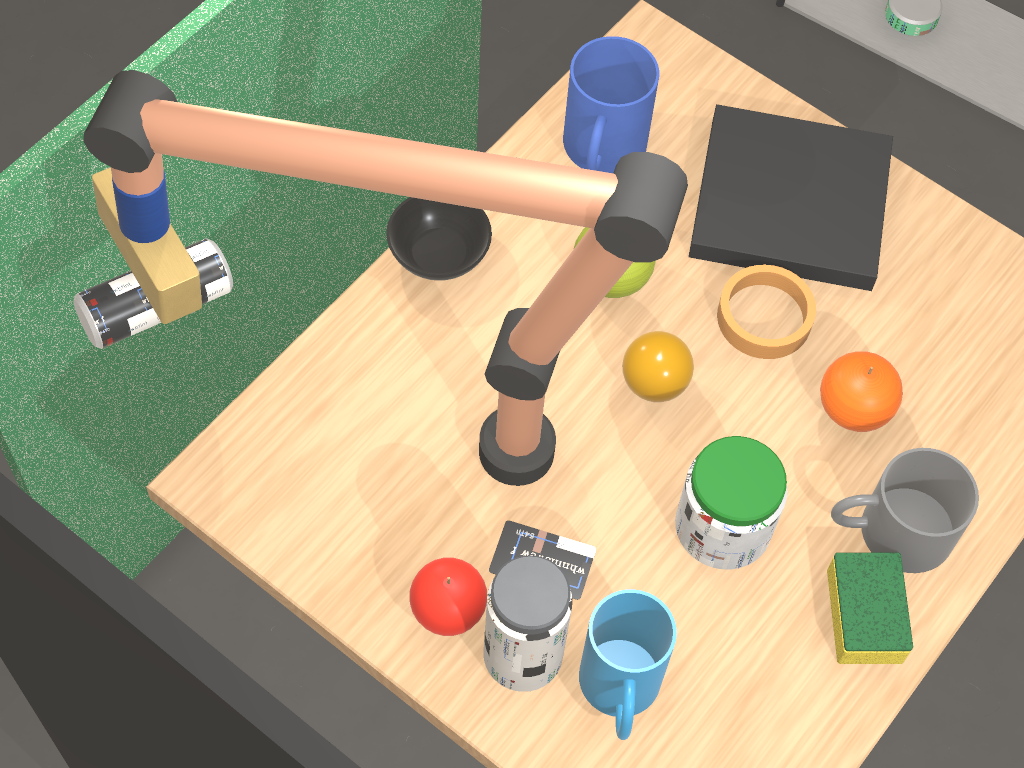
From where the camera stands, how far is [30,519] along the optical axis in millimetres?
1067

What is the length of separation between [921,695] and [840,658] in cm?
78.1

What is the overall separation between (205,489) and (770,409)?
532 millimetres

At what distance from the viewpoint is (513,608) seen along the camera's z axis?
4.571 ft

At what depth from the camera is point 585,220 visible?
48.75 inches

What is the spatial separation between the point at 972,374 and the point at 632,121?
0.409 meters

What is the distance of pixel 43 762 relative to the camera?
216.8 cm

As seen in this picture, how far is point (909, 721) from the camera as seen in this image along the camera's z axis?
7.334 feet

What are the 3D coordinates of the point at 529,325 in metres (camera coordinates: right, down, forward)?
(0.014, -0.047, 1.398)

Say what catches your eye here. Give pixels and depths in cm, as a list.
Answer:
- ball (658,366): 160.5 cm

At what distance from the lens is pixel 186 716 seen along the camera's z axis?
1.144 meters

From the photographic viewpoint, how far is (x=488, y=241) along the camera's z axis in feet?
5.569

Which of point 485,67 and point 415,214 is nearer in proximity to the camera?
point 415,214

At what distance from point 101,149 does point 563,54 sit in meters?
1.494

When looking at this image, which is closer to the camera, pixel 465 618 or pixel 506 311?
pixel 465 618

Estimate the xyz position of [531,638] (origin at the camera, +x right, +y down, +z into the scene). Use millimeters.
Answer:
(16, 203, 1401)

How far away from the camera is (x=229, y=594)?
2284mm

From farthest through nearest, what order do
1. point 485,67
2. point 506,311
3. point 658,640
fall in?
point 485,67 → point 506,311 → point 658,640
